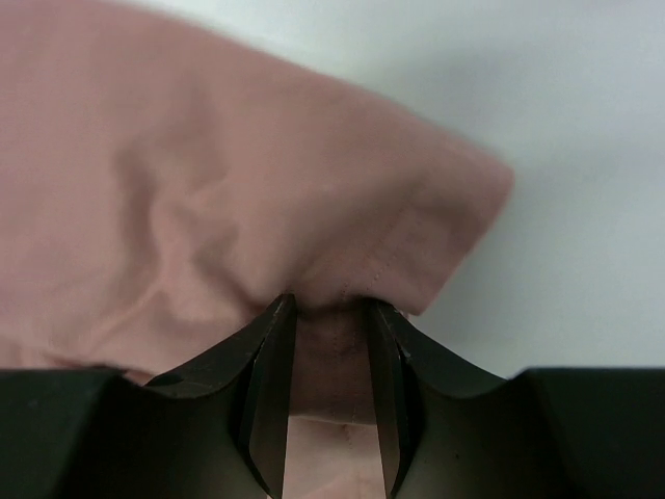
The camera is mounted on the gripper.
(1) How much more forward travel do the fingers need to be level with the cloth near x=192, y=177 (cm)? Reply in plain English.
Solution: The approach-axis offset between the TCP and the cloth near x=192, y=177 is 2.6 cm.
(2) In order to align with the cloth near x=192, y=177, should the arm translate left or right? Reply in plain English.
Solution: To center on the cloth near x=192, y=177, the arm must translate left.
